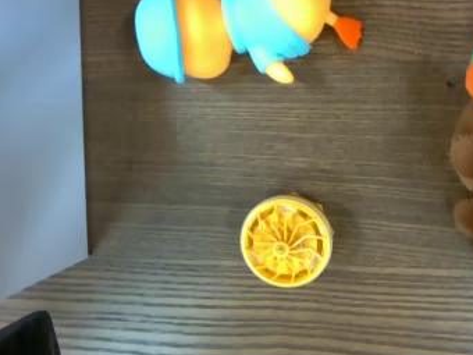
- Along the direction of approach, how far does the yellow disc at (x=285, y=229) lie ahead of the tips? No need to be exact. Say it as you would aloud.
- fourteen centimetres
- Tell me if the tool tip is pointed at the yellow disc at (x=285, y=229) with no more than 3 centimetres of miss.
- no
